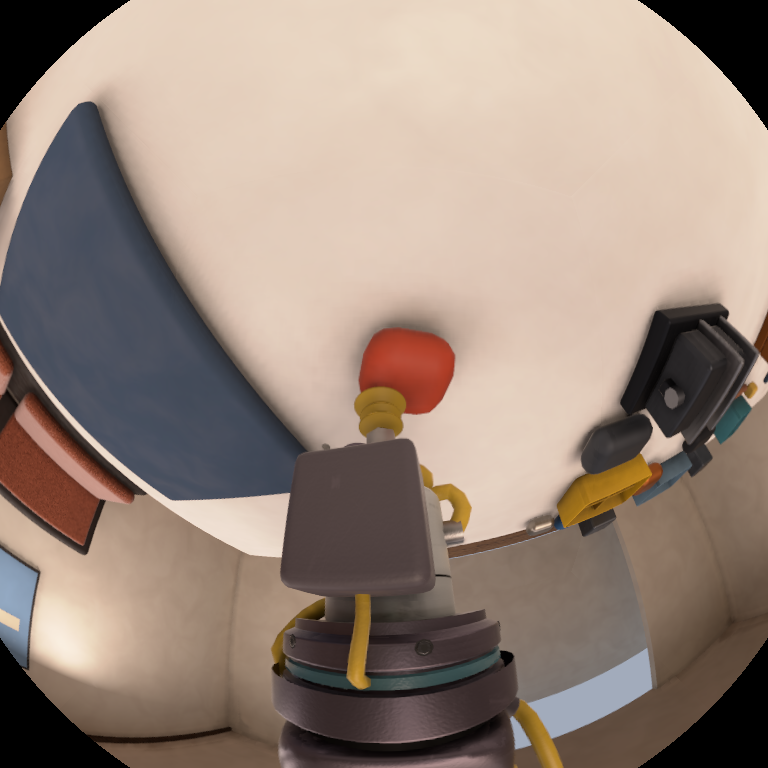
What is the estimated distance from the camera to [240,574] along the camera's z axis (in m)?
2.564

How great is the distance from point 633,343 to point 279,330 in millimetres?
242

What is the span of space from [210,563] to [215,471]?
3338 millimetres

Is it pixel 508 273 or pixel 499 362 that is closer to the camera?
pixel 508 273

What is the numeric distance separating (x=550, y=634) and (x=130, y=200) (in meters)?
4.924

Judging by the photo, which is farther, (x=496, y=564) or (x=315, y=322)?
(x=496, y=564)

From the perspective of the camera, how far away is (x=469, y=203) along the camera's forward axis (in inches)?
3.83

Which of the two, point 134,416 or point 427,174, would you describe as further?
point 134,416

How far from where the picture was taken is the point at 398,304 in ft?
0.426

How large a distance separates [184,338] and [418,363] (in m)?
0.116

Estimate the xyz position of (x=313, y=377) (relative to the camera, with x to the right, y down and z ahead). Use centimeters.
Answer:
(-4.1, -0.4, 15.8)

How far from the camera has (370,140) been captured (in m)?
0.079

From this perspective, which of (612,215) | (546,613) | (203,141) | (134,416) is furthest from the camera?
(546,613)

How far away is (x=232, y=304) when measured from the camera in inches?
4.84

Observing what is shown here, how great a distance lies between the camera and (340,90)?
0.062 m

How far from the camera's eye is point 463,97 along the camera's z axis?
0.211 ft

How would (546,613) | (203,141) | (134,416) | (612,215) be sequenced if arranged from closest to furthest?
1. (203,141)
2. (612,215)
3. (134,416)
4. (546,613)

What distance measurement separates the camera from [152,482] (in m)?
0.223

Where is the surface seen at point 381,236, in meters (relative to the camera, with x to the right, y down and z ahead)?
(-0.001, -0.063, 0.107)

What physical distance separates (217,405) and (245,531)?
32.9 centimetres

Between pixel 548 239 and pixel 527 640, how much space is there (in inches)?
185.42

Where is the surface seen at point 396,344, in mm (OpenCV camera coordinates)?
(5, -17, 119)

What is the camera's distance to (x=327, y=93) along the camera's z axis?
6.3 cm
